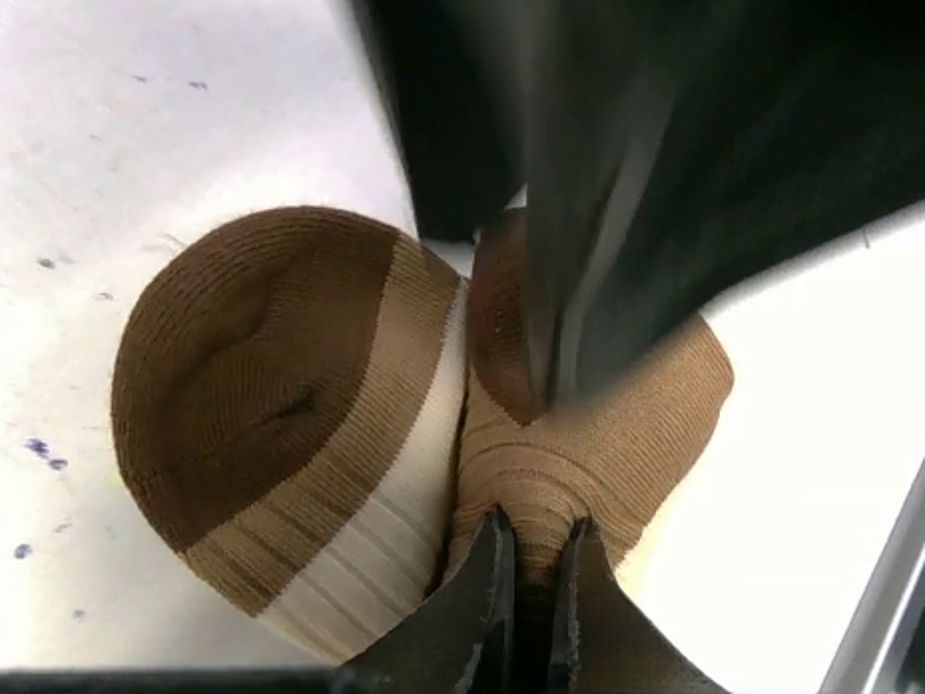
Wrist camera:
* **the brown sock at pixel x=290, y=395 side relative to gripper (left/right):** left
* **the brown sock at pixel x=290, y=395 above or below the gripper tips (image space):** above
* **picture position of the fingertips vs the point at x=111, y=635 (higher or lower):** higher
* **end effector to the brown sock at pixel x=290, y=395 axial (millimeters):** 13
